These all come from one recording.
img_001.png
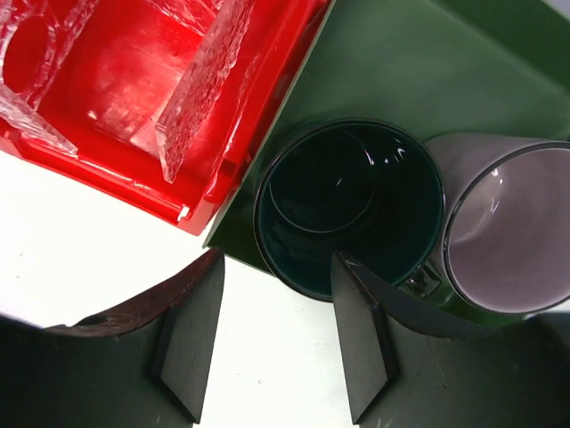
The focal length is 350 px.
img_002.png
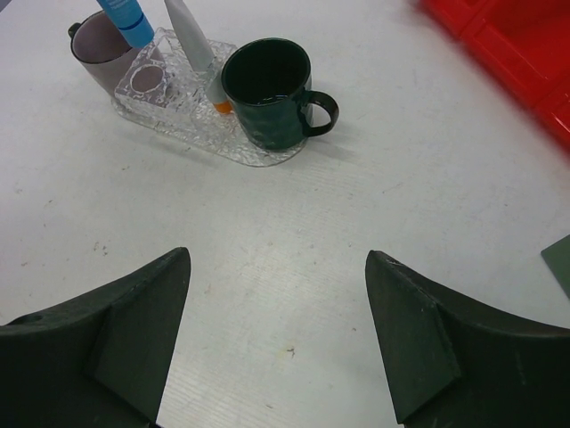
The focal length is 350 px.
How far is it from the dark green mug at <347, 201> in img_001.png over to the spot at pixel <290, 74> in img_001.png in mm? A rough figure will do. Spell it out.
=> One hundred four millimetres
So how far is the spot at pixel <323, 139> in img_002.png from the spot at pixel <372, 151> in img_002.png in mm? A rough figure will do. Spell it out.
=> Fifty-seven millimetres
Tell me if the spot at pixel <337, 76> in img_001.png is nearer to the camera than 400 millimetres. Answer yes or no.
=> Yes
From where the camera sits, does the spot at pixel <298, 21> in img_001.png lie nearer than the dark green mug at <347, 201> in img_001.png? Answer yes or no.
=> Yes
